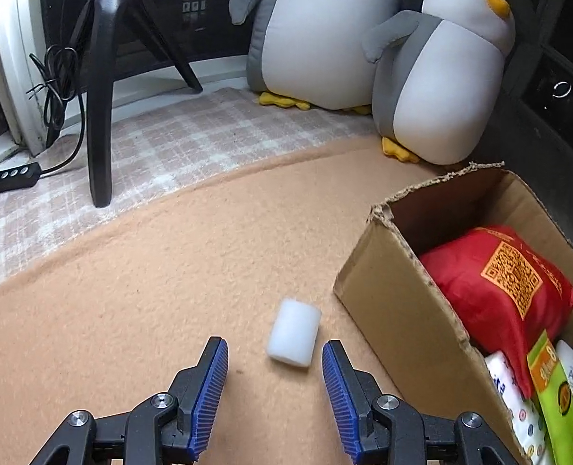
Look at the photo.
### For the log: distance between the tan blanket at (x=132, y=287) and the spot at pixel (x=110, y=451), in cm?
~10.3 centimetres

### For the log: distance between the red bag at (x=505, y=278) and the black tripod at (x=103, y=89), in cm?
~27.4 centimetres

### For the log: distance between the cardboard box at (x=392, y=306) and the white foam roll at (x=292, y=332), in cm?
~4.8 centimetres

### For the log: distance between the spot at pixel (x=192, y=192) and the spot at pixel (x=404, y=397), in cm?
~18.5 centimetres

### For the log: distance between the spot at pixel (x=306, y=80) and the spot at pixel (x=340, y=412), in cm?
~29.4 centimetres

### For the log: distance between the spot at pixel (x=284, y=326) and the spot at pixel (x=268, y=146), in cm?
~16.9 centimetres

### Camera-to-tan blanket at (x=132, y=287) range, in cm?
~14.4 centimetres

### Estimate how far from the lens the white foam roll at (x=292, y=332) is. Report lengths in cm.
~13.2 centimetres

